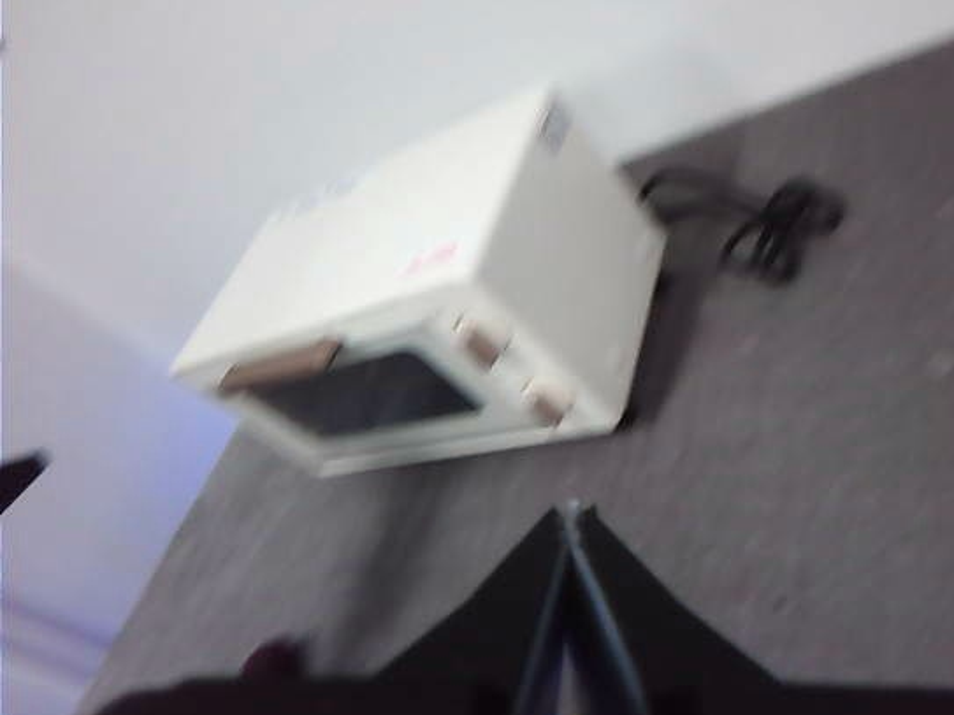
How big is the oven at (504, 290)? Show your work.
Real size ≈ 40.1 cm
Edges: (256, 424), (649, 213)
Size in the image = √((649 − 256)² + (424 − 213)²) = 446 px
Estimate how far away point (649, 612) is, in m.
0.094
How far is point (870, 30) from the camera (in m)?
0.701
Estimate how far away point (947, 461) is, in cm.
45.6
